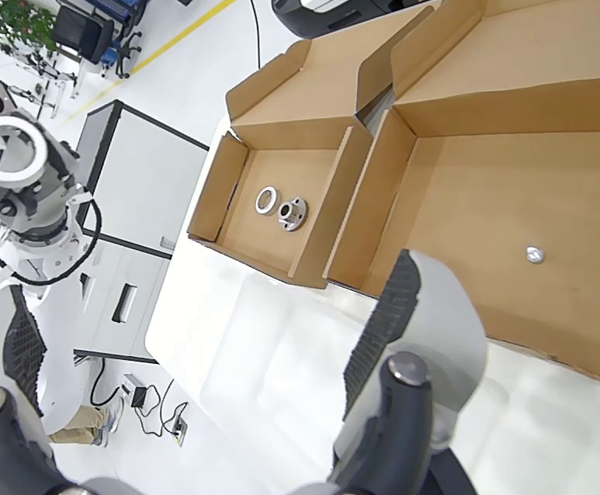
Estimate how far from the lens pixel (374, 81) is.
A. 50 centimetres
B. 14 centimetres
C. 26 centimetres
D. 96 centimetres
A

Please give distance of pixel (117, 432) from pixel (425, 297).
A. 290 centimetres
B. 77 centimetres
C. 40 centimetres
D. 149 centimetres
A

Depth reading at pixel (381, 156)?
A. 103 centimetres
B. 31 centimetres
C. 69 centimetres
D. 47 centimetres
D

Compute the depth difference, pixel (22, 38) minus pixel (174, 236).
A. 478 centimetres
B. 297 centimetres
B

